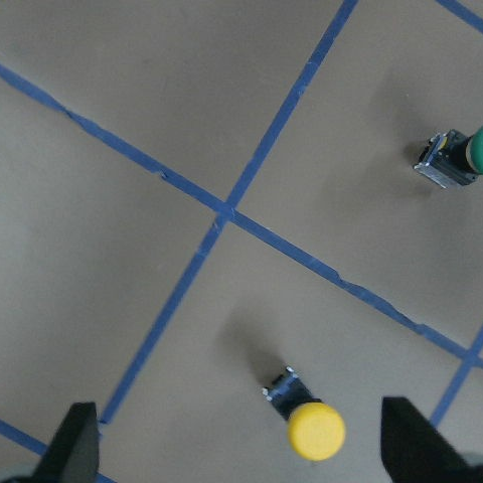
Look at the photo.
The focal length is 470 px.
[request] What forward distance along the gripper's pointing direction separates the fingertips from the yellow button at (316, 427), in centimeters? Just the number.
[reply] 14.1
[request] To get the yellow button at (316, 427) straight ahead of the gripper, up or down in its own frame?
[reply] down
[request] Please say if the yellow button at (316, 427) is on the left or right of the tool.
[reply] right
